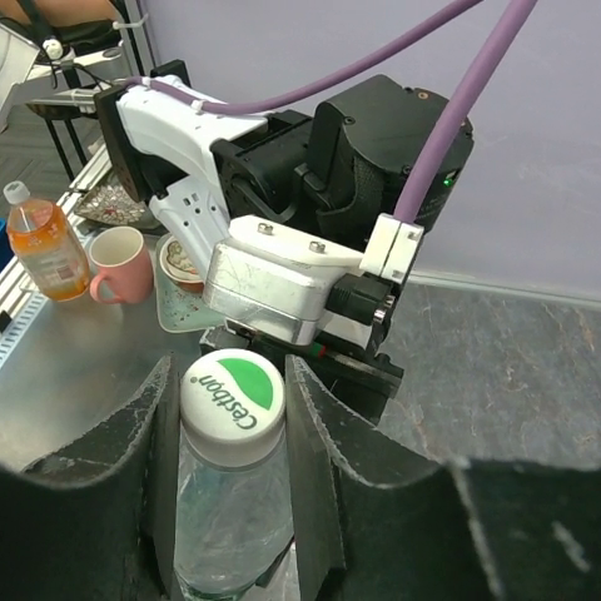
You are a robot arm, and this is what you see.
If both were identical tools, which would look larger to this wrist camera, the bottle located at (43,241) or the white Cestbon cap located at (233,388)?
The white Cestbon cap.
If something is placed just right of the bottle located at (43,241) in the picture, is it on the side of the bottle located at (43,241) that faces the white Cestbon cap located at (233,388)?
Yes.
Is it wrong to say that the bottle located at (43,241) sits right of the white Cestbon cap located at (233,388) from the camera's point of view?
Yes.
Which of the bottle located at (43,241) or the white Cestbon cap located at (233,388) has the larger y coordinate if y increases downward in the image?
The white Cestbon cap.
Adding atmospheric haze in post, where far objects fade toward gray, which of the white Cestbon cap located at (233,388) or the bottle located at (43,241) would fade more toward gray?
The bottle.
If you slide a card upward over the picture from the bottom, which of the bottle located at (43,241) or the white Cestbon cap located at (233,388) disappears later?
The bottle.
